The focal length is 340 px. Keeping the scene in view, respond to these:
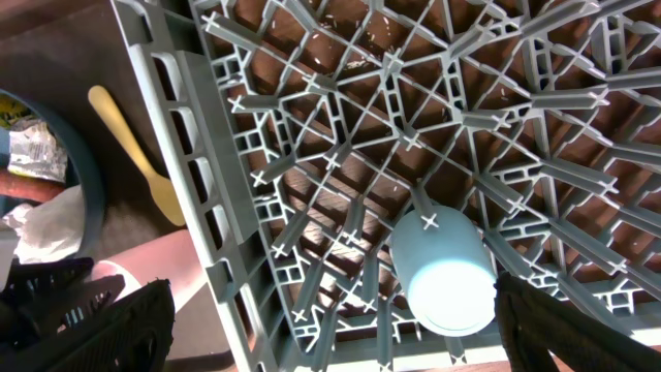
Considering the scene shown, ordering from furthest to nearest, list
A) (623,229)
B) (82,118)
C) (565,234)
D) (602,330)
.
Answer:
(82,118) → (623,229) → (565,234) → (602,330)

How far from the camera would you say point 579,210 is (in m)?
0.288

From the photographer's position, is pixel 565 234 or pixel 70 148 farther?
pixel 70 148

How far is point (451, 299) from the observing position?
0.210 m

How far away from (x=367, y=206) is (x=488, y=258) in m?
0.122

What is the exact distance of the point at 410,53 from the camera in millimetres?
274

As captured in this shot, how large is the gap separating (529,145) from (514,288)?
22.8 cm

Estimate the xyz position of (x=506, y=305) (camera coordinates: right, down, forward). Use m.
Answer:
(0.049, 0.033, 0.091)

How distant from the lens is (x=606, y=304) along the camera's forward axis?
283 millimetres

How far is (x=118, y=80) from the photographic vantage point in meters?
0.325

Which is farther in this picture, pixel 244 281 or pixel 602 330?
pixel 244 281

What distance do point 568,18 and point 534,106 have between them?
6.5 centimetres

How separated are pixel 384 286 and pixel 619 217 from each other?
0.667 ft

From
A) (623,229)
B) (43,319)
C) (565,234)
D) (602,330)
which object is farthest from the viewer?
(623,229)

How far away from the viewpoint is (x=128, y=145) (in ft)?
1.084

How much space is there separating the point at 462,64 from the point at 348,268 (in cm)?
21.0

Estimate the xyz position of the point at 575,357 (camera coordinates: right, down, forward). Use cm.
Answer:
(5.0, 3.5, 6.7)

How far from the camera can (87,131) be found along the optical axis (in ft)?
1.125

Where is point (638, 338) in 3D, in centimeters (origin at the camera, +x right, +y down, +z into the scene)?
(25.6, 12.6, 27.3)

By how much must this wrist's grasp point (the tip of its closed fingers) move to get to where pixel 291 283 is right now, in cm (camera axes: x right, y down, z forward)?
(-3.5, 6.4, 23.8)

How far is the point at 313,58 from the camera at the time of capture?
11.55 inches

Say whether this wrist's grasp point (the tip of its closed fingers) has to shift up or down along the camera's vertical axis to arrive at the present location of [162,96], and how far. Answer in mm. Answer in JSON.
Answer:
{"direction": "up", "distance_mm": 95}

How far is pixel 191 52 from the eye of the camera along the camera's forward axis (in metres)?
0.279

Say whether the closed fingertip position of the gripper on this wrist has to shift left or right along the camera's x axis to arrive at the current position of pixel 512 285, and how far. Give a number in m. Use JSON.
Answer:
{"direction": "right", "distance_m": 0.050}

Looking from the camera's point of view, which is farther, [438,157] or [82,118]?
[82,118]

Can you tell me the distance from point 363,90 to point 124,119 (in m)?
0.238

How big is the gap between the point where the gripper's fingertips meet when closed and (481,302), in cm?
15.4
